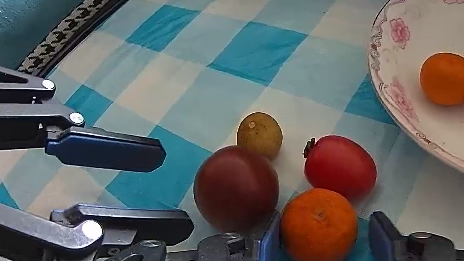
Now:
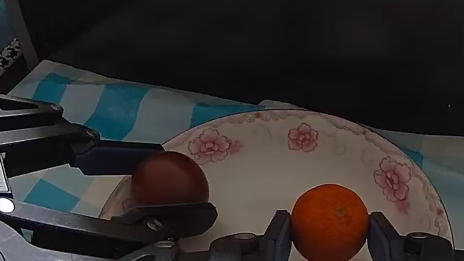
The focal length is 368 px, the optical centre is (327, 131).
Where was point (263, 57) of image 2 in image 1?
out of view
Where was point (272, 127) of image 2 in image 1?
out of view
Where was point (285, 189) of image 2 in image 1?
out of view
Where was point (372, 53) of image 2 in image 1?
out of view
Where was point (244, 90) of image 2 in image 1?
out of view
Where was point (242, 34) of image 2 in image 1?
out of view
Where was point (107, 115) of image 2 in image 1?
out of view
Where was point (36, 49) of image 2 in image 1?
out of view
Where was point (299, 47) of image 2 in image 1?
out of view
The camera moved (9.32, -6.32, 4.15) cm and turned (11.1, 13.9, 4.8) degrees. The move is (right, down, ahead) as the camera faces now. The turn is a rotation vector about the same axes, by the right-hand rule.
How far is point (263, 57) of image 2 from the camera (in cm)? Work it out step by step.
Same point in image 1: out of view, so can't triangulate
Depth by eye ≈ 23.7 cm
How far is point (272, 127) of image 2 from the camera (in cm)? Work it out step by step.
Same point in image 1: out of view, so can't triangulate
Depth by eye ≈ 22.0 cm
